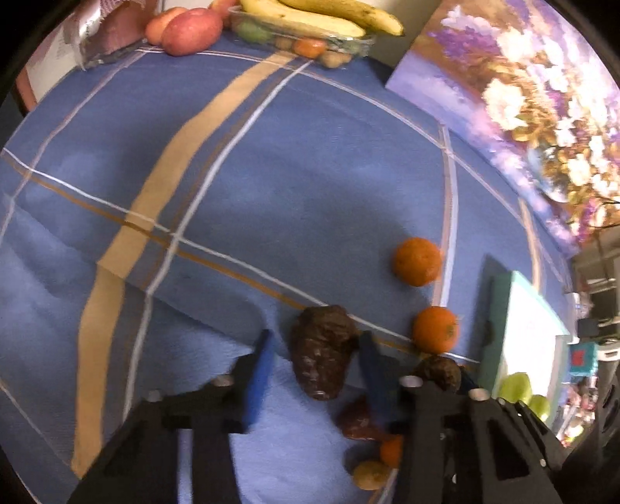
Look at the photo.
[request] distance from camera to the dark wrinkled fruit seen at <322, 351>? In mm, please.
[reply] 114 mm.
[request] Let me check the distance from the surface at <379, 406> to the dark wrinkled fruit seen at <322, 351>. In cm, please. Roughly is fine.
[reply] 5 cm.
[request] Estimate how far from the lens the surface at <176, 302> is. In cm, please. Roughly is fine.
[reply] 12 cm.
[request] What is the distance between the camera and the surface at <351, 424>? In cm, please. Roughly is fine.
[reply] 12 cm.
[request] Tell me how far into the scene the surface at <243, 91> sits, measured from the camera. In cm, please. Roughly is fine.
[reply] 16 cm.
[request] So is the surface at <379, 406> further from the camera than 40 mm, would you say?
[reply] Yes.
